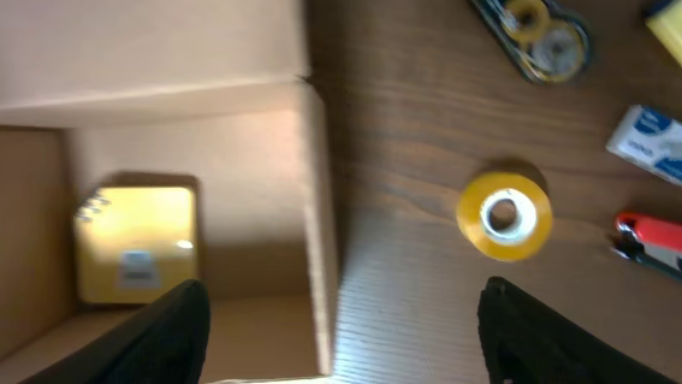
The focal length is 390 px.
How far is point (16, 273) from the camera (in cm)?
23.4
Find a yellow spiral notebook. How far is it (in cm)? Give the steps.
Location: (135, 220)
Edge pixels: (76, 244), (196, 244)
Apparent size = 196 - 76 = 120 px
Real size ≈ 8.3 cm
Distance = focal length * real size / apparent size = 390 * 8.3 / 120 = 27.0 cm
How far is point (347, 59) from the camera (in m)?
0.262
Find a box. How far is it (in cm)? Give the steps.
Location: (653, 142)
Edge pixels: (649, 170), (674, 120)
Apparent size = sqrt((674 - 649)^2 + (170 - 120)^2) = 56 px
Real size ≈ 3.3 cm
Distance = focal length * real size / apparent size = 390 * 3.3 / 56 = 23.0 cm
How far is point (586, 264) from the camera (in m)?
0.265
